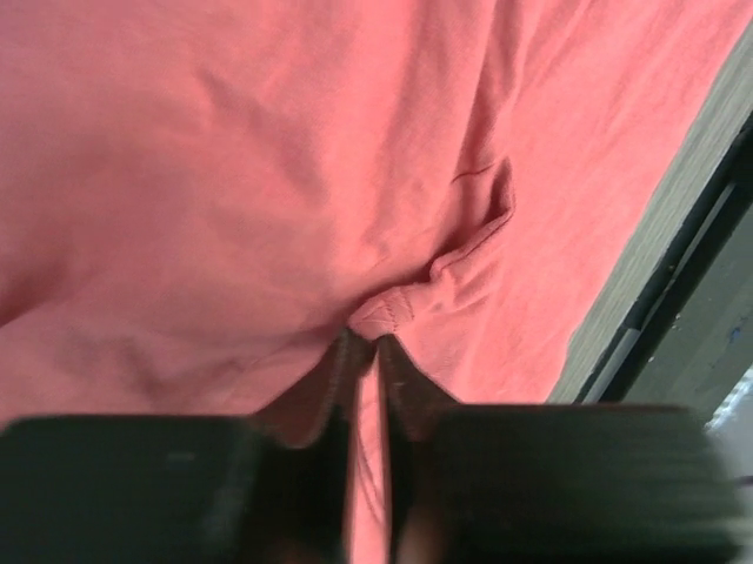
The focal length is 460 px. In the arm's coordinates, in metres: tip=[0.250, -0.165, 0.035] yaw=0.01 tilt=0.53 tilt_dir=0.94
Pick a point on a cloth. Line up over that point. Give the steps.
Cloth: at (239, 179)
Spot straight below the gripper: (362, 333)
Error right in the picture ≈ -0.033 m
Error up in the picture ≈ 0.053 m
Picture right, in the arm's axes = (cos(yaw), sin(yaw)) = (cos(0.01), sin(0.01)) = (1.000, 0.010)
Picture up, in the arm's axes = (-sin(yaw), cos(yaw)) = (-0.010, 1.000)
Move = error right × picture right + error up × picture up = -0.033 × (1.000, 0.010) + 0.053 × (-0.010, 1.000) = (-0.034, 0.053) m
Target = tip + move = (0.250, -0.165) + (-0.034, 0.053) = (0.216, -0.112) m
Distance to move = √((-0.034)² + 0.053²) = 0.063 m
Lined up before moving (within 0.02 m)? 0.063 ≥ 0.02, so no
